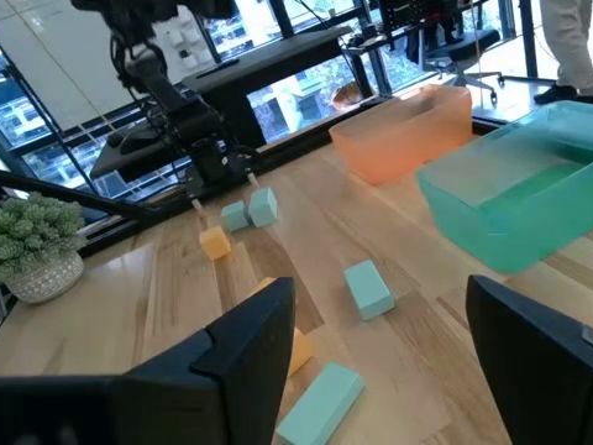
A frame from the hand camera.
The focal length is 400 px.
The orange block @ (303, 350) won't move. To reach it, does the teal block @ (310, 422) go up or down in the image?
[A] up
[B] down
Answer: [A] up
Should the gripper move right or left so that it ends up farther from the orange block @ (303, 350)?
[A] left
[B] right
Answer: [B] right
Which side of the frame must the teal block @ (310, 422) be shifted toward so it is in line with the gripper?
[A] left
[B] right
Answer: [B] right
